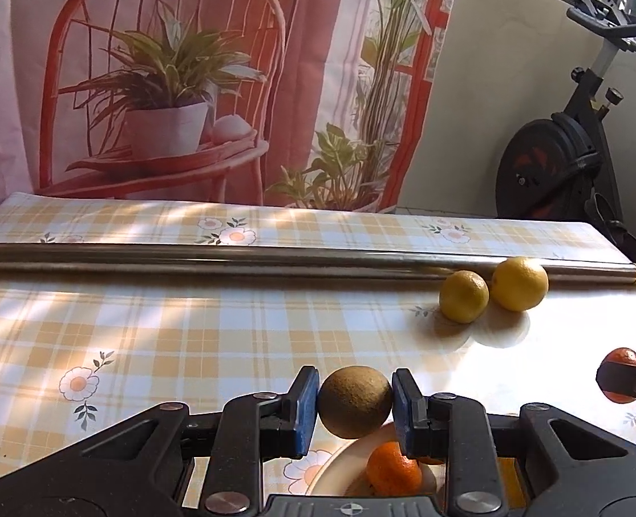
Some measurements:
How far apart, point to point, are the spot at pixel column 343, row 174 and the spot at pixel column 107, row 182 in centimeters? Just the number. Answer: 54.4
Can you tell how far the spot at pixel column 24, row 84 is from the camera in centimeters? Just the number. Answer: 42.5
So how far away from us is the spot at pixel column 107, row 182 in this picture in centimeters? Just the number. Answer: 59.6
What is the distance between the spot at pixel column 80, row 506 and the spot at pixel column 24, row 84, measured point to point in centimeters? Just the number. Answer: 57.6
Which is farther out, the spot at pixel column 343, row 174 or the spot at pixel column 80, row 506? Answer: spot at pixel column 343, row 174
